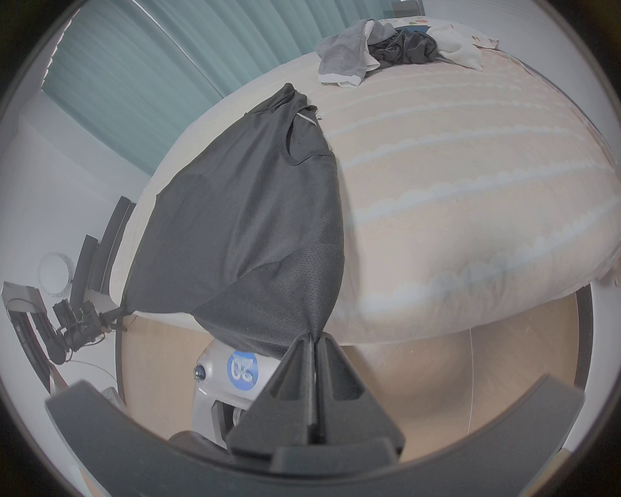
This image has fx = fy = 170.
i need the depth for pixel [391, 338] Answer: 12.7 centimetres or so.
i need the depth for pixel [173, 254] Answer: 25.8 centimetres or so.
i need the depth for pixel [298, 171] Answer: 19.0 centimetres or so.
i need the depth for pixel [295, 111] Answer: 25.5 centimetres or so.
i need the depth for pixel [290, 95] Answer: 29.6 centimetres or so.
